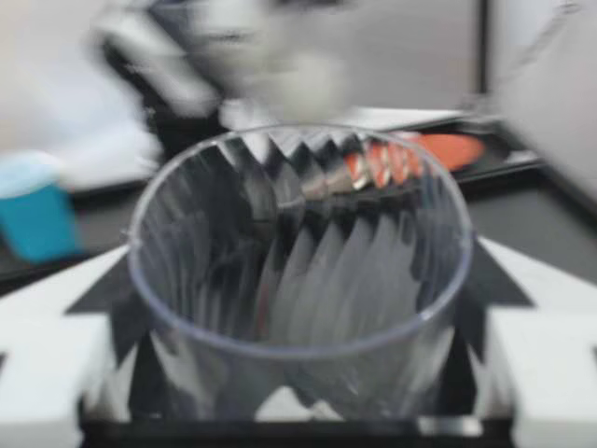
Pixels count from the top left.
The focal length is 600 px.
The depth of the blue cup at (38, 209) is 666 millimeters.
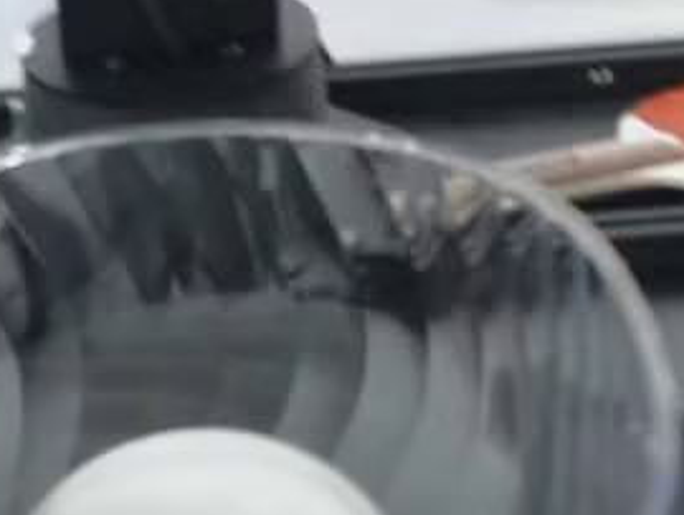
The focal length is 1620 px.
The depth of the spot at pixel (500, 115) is 799 millimeters.
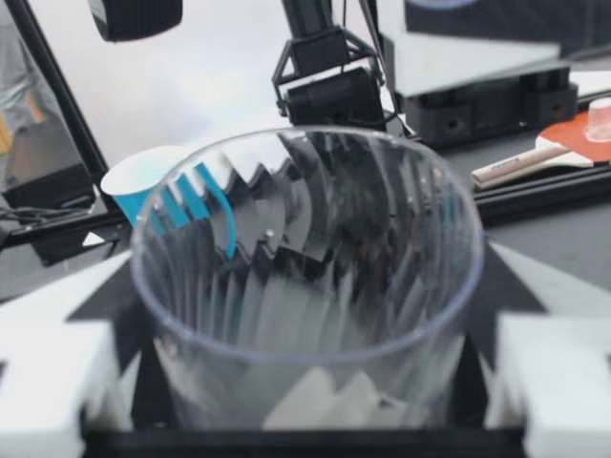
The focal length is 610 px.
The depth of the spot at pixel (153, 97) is 792 millimeters.
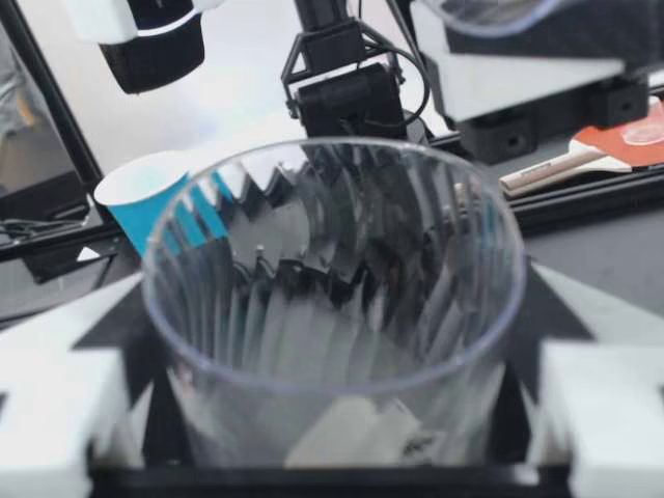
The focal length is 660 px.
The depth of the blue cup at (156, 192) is 584 millimeters.
